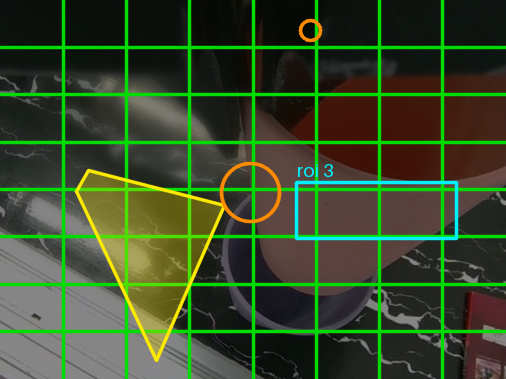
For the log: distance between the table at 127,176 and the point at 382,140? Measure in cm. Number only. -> 25.4
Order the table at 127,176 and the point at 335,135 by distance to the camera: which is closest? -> point at 335,135
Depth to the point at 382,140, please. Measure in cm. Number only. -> 18.0
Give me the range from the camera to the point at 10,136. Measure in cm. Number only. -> 37.2
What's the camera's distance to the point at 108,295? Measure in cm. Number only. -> 33.3
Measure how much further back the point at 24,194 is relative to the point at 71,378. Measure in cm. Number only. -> 4.8
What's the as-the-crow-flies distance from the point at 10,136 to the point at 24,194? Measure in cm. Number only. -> 5.8
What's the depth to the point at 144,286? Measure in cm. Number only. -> 33.8
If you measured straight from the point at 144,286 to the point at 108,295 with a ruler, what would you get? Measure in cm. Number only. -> 2.9
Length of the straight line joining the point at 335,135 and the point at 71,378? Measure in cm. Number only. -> 26.8
